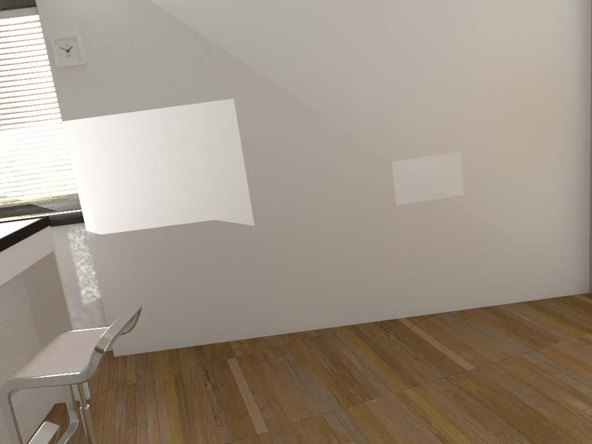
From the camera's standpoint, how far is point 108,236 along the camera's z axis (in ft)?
11.2

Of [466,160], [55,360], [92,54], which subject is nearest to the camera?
[55,360]

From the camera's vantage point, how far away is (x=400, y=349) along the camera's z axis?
322cm

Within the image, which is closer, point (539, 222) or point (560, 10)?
point (560, 10)

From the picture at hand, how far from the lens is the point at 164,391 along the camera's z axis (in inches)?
121

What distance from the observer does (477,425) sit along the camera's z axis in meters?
2.42

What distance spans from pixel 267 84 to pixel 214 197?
2.66 ft

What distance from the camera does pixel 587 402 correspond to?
248 cm

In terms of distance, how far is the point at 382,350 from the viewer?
10.6ft

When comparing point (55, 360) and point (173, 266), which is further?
point (173, 266)

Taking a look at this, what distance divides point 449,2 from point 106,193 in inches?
98.7

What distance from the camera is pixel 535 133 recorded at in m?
3.41

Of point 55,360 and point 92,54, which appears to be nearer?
point 55,360

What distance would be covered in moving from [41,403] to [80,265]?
980mm

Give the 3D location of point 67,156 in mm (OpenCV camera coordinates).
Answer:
(-1607, -461, 3604)

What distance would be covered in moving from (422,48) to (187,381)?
255 cm

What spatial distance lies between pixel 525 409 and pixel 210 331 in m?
2.05

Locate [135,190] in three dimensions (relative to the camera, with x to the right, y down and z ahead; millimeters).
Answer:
(-1053, -207, 3364)

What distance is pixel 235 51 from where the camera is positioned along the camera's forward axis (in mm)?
3204

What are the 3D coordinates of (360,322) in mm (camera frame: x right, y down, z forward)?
(459, 713, 3647)

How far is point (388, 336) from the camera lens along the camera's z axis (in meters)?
3.41

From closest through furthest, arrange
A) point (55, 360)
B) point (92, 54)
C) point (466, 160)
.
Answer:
point (55, 360) < point (92, 54) < point (466, 160)

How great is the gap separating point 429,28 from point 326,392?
90.7 inches
